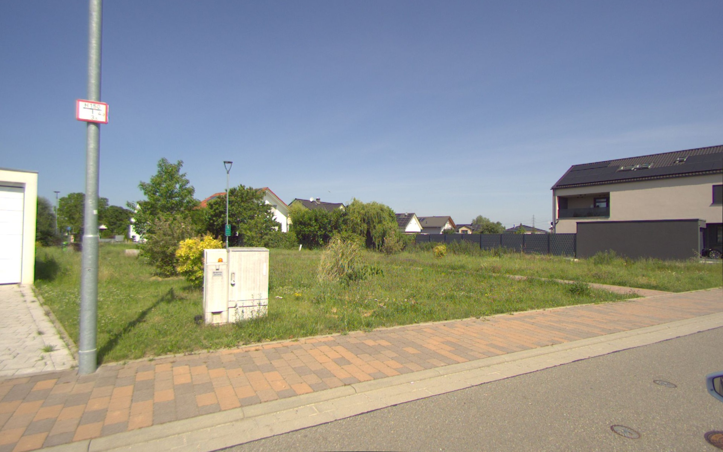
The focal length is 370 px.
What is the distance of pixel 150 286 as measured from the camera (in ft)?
27.9

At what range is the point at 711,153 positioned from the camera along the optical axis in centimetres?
3008

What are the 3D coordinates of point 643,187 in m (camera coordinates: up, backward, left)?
(3.37, -31.73, -23.92)

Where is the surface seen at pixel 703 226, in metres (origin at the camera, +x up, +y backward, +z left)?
(0.16, -29.34, -26.84)

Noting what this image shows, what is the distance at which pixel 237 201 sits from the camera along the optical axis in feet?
121

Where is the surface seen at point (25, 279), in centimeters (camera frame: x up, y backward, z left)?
(-110, -839, 767)

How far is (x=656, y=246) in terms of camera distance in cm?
2897

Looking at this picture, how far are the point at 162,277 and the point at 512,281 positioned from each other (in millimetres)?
9906

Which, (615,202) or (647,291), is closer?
(647,291)

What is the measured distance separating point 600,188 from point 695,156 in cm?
703

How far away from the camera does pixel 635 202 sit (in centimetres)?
3217

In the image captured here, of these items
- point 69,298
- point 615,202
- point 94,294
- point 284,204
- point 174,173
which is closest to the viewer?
point 69,298

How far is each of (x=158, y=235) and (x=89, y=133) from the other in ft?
25.1

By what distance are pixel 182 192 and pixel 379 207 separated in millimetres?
33544

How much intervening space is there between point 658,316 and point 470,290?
131 inches

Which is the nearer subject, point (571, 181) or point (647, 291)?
point (647, 291)

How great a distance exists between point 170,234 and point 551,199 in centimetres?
3671

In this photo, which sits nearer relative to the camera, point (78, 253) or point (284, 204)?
point (78, 253)

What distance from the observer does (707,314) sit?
720 cm

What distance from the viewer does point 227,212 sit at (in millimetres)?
37816

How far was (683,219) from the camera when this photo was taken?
90.9ft

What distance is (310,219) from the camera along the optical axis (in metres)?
40.5

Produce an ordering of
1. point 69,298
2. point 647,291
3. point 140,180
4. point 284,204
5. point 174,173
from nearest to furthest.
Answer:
point 69,298 → point 647,291 → point 140,180 → point 174,173 → point 284,204
